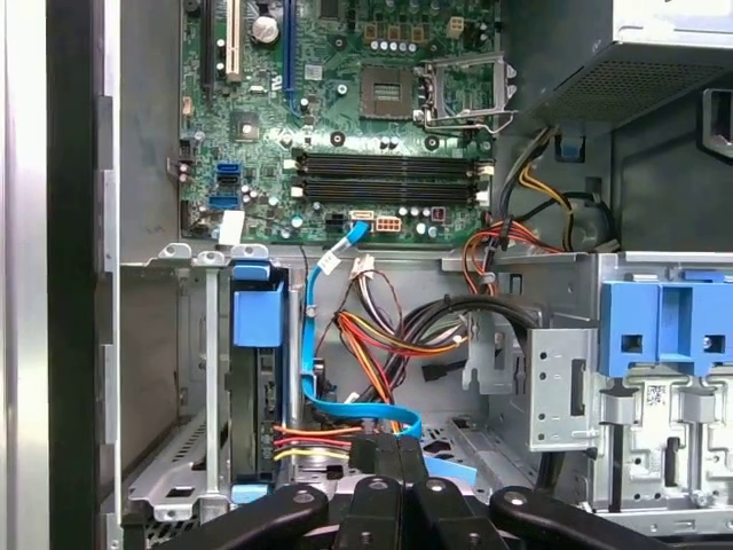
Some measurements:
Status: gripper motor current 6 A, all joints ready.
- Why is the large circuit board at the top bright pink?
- It isn't pink; it's green.
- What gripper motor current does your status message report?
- My status message reports a gripper motor current of 6 A.
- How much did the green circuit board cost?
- Can't tell from the photo.
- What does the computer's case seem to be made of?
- Metal.
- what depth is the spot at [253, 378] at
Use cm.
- 21.8 centimeters
